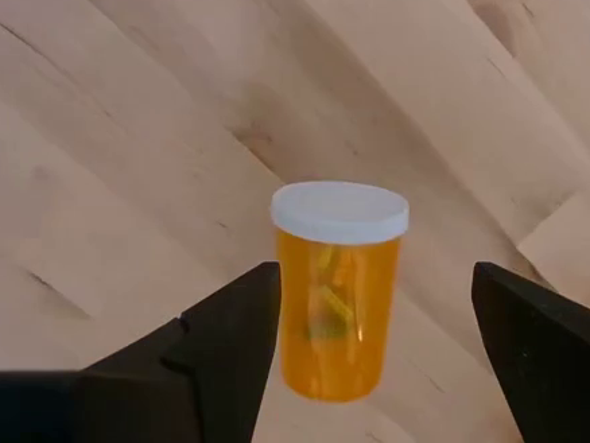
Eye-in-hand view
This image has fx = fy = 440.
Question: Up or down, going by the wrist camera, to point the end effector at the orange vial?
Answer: down

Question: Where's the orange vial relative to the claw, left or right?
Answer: left

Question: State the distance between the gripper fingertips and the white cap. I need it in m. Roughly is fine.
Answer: 0.04

